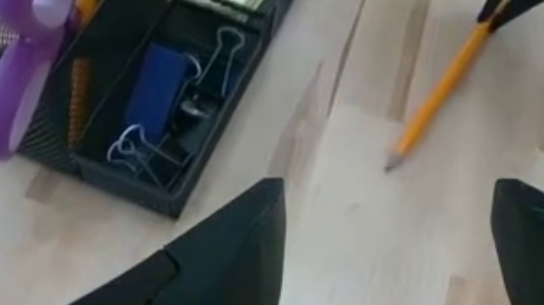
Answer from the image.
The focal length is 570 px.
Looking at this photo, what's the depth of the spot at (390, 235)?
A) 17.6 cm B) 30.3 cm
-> B) 30.3 cm
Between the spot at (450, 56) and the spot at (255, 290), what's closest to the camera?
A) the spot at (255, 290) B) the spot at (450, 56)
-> A) the spot at (255, 290)
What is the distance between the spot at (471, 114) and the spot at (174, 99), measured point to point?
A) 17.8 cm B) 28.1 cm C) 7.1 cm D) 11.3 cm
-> A) 17.8 cm
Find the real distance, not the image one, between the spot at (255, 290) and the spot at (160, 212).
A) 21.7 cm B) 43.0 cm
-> A) 21.7 cm
